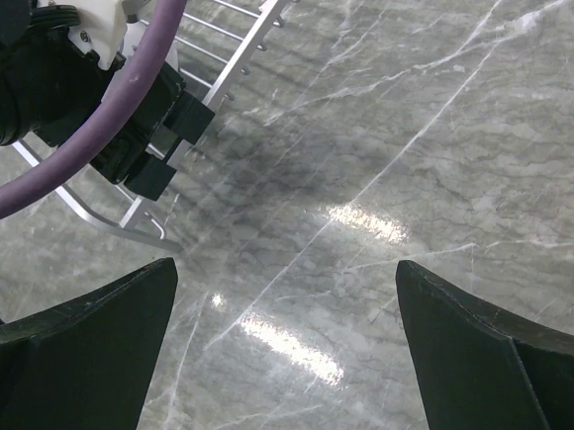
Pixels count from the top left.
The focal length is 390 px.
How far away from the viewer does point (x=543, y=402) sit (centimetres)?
About 5.8 cm from the camera.
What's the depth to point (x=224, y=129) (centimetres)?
It's 36.9 cm away.
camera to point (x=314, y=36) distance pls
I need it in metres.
Depth: 0.351 m.
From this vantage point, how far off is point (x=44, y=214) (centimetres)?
It's about 45.2 cm away.
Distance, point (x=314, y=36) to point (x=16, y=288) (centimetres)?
Roughly 42.1 cm in a straight line.
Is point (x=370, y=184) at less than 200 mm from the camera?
No.
